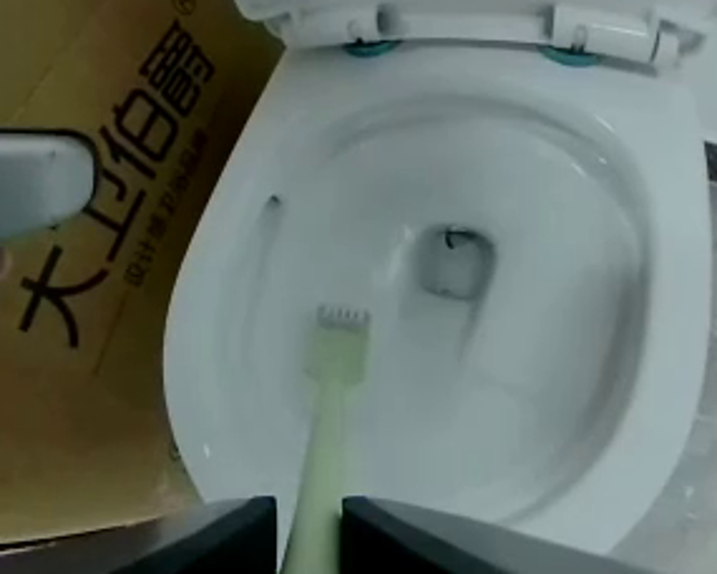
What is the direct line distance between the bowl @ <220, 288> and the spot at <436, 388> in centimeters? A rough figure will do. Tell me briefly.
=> Approximately 23 cm.
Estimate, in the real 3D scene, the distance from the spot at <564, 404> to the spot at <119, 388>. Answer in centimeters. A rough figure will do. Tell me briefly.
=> approx 43 cm
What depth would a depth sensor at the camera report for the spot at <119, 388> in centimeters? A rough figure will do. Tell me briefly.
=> Maybe 36 cm.
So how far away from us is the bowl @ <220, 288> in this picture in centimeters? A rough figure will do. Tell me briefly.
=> Approximately 29 cm.
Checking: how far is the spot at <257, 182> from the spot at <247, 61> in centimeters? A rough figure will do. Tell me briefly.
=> Approximately 24 cm.
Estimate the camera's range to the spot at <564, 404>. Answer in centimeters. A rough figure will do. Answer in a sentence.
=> It's about 27 cm away.
